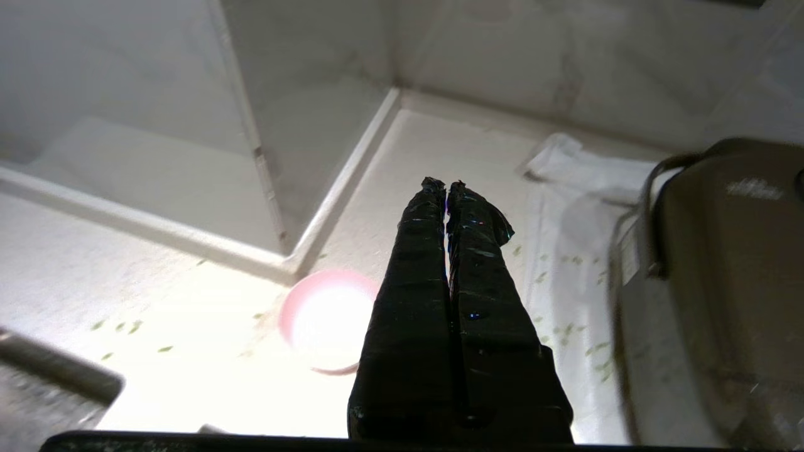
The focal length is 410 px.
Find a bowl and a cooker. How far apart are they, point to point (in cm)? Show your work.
Bowl: pixel (316, 319), depth: about 48.7 cm
Cooker: pixel (723, 282), depth: about 32.6 cm
Offset across the image: about 36.3 cm
Depth offset = 48.7 - 32.6 = 16.1 cm
Straight-line distance = sqrt(offset across the image^2 + depth offset^2) = sqrt(36.3^2 + 16.1^2) = 39.7 cm
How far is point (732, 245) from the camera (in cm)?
33.9
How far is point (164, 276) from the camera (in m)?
0.511
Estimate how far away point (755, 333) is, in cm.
29.6
